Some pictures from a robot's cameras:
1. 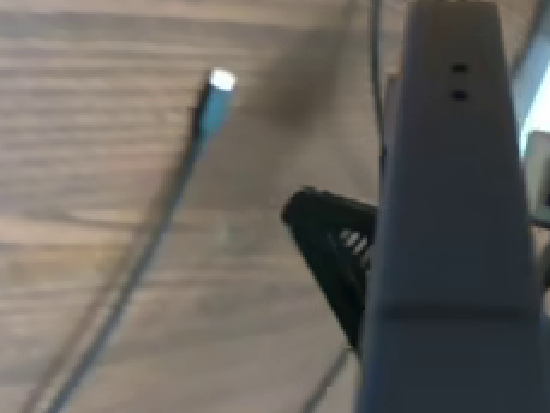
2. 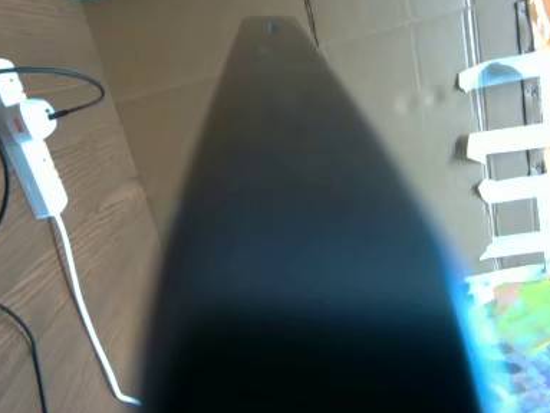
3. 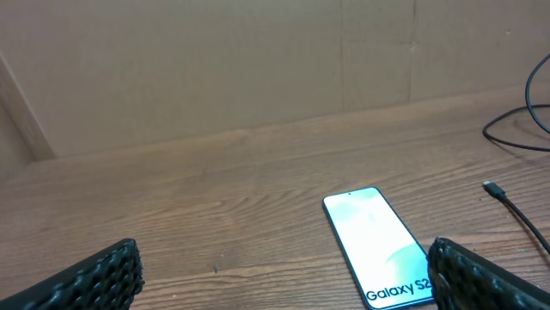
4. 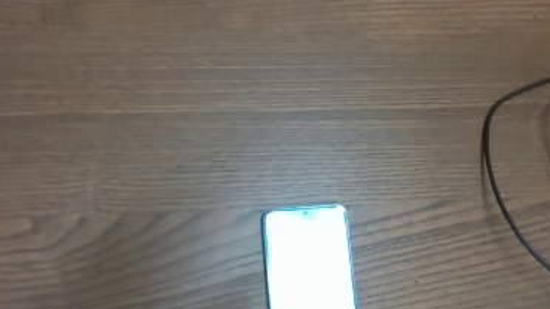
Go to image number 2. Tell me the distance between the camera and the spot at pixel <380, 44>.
37.5 inches
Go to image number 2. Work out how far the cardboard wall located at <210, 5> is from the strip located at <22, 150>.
20.7 inches
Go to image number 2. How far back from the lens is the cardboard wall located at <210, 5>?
36.5 inches
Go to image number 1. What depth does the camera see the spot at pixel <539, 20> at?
23.3 inches
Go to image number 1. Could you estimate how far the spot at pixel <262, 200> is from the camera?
16.9 inches
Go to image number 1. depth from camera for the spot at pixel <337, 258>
13.0 inches
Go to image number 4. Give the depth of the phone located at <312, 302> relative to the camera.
16.1 inches
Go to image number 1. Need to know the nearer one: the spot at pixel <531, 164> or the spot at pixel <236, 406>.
the spot at pixel <531, 164>
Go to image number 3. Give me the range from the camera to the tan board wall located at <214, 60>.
22.1 inches
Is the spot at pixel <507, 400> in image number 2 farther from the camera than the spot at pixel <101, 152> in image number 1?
yes
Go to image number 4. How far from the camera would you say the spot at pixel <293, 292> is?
16.1 inches
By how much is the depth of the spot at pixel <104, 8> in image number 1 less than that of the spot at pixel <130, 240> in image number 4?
4.2 inches
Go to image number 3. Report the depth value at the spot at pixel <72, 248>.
14.4 inches
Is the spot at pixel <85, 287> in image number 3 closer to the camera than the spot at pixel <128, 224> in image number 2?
yes
